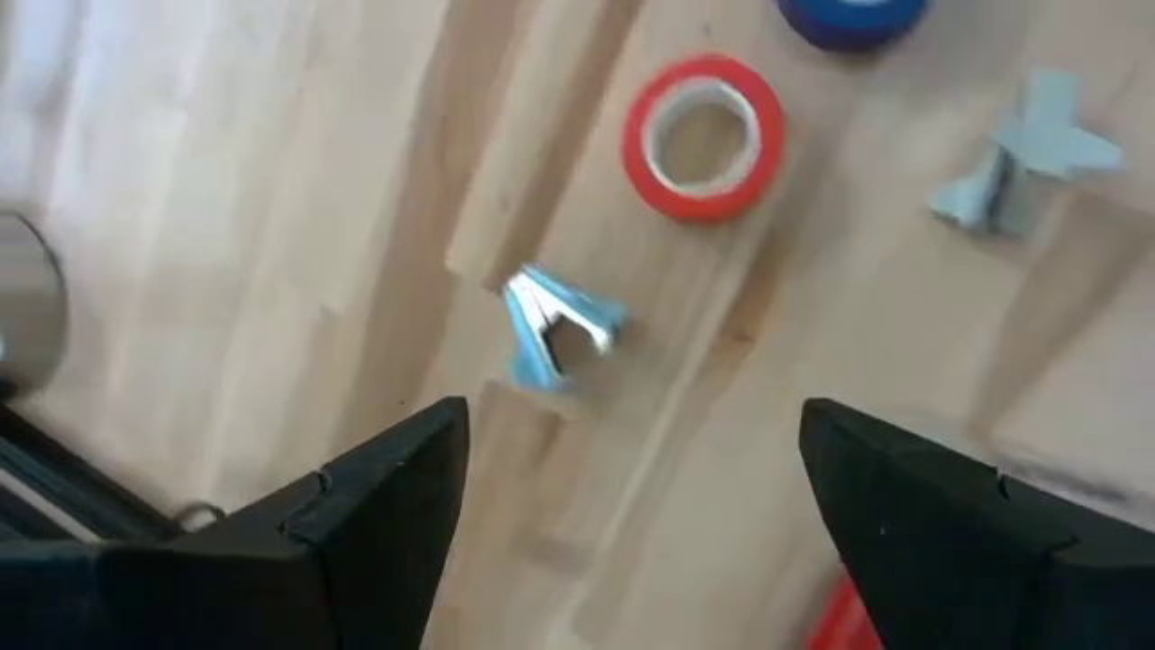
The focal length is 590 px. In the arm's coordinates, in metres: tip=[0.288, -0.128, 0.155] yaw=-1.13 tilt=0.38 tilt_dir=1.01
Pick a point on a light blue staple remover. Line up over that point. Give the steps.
Light blue staple remover: pixel (544, 300)
Where the gripper would land: (679, 363)
Error right in the picture ≈ -0.060 m
Error up in the picture ≈ 0.028 m
Picture right, in the arm's axes = (cos(yaw), sin(yaw)) = (cos(-1.13), sin(-1.13)) = (0.427, -0.904)
Picture up, in the arm's axes = (-sin(yaw), cos(yaw)) = (0.904, 0.427)
Move = error right × picture right + error up × picture up = -0.060 × (0.427, -0.904) + 0.028 × (0.904, 0.427) = (0.000, 0.066) m
New position = tip + move = (0.288, -0.128) + (0.000, 0.066) = (0.288, -0.062) m
Length of the move = √(0.000² + 0.066²) = 0.066 m
Lined up already (within 0.02 m)? 0.066 ≥ 0.02, so no
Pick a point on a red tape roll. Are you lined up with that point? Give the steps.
Red tape roll: pixel (711, 80)
Where the gripper would land: (679, 363)
Error right in the picture ≈ 0.013 m
Error up in the picture ≈ 0.112 m
Picture right, in the arm's axes = (cos(yaw), sin(yaw)) = (cos(-1.13), sin(-1.13)) = (0.427, -0.904)
Picture up, in the arm's axes = (-sin(yaw), cos(yaw)) = (0.904, 0.427)
Move = error right × picture right + error up × picture up = 0.013 × (0.427, -0.904) + 0.112 × (0.904, 0.427) = (0.107, 0.036) m
New position = tip + move = (0.288, -0.128) + (0.107, 0.036) = (0.395, -0.092) m
Length of the move = √(0.107² + 0.036²) = 0.113 m
Lined up (within 0.02 m)? 0.113 ≥ 0.02, so no
